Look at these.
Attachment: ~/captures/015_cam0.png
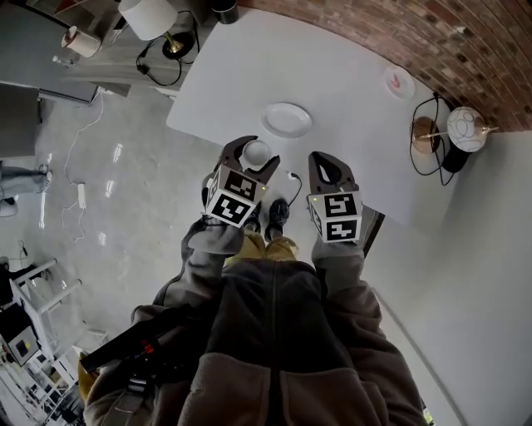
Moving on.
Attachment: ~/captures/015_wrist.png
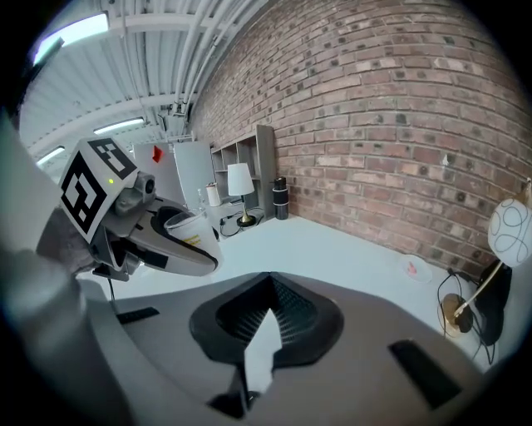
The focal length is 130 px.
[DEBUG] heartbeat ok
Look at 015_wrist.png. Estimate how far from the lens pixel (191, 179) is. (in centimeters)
154
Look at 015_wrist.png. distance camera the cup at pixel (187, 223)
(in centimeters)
12
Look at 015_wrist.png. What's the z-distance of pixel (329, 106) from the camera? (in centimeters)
43
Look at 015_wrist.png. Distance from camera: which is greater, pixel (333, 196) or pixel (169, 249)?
pixel (333, 196)
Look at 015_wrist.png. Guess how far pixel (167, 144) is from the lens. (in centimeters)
118
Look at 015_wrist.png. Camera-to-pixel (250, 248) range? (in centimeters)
55
